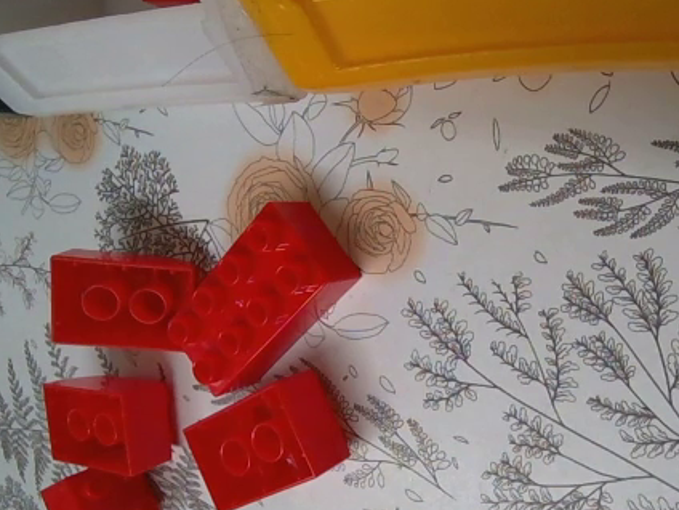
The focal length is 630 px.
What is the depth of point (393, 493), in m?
0.20
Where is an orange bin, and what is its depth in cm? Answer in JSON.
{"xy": [353, 7], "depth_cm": 13.6}
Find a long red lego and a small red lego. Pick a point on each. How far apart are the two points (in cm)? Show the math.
Long red lego: pixel (114, 299), depth ≈ 22.2 cm
Small red lego: pixel (274, 440), depth ≈ 19.6 cm
Gap across the image ≈ 7.8 cm
Depth gap = 22.2 - 19.6 = 2.6 cm
Total distance = √(gap across the image² + depth gap²) = √(7.8² + 2.6²) = 8.2 cm
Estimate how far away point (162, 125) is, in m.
0.23
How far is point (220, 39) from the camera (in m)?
0.16
